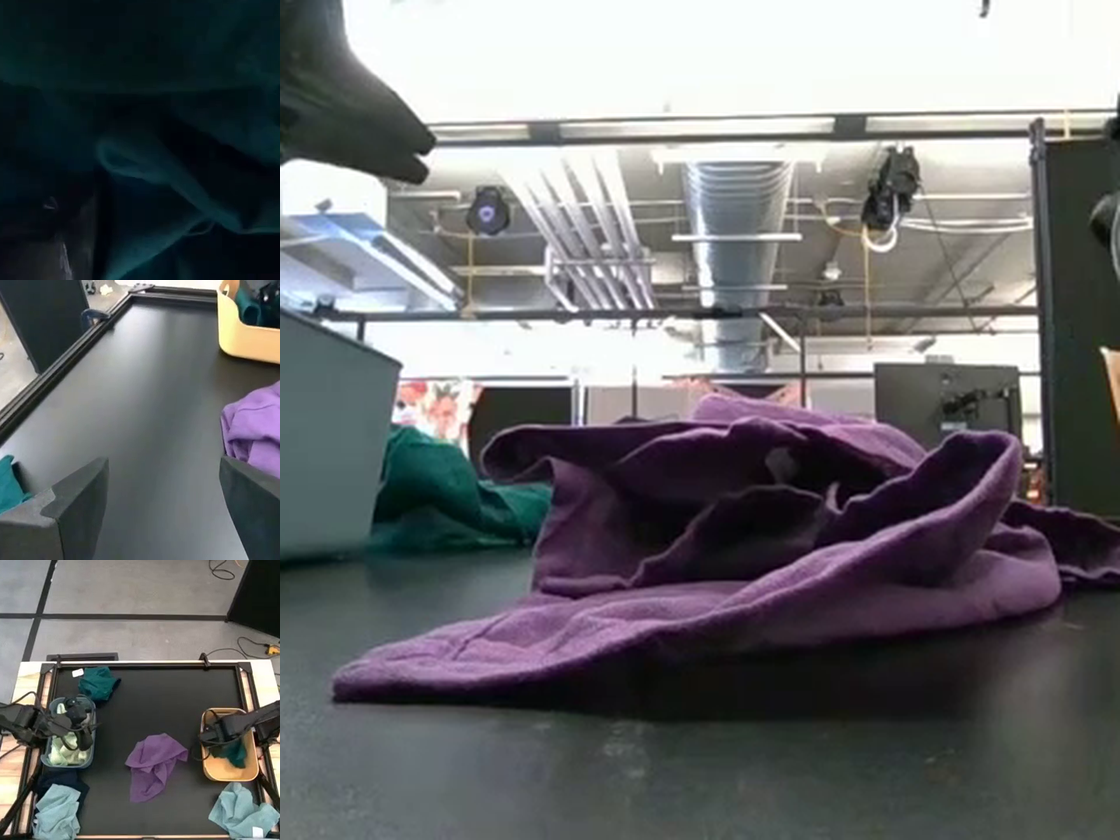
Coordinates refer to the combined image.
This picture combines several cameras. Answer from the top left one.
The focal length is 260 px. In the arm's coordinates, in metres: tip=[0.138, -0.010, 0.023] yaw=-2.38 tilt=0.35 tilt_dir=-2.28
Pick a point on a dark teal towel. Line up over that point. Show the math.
Dark teal towel: at (209, 183)
Spot straight below the gripper: (169, 179)
Gap right in the image ≈ 0.001 m
Gap up in the image ≈ 0.011 m
Image right, in the arm's axes = (cos(yaw), sin(yaw)) = (cos(-2.38), sin(-2.38)) = (-0.724, -0.690)
Image up, in the arm's axes = (-sin(yaw), cos(yaw)) = (0.690, -0.724)
Move = gap right × image right + gap up × image up = 0.001 × (-0.724, -0.690) + 0.011 × (0.690, -0.724) = (0.007, -0.009) m
New position = tip + move = (0.138, -0.010) + (0.007, -0.009) = (0.145, -0.019) m
Distance to move = √(0.007² + (-0.009)²) = 0.011 m
Already lined up (within 0.02 m)? 0.011 < 0.02, so yes
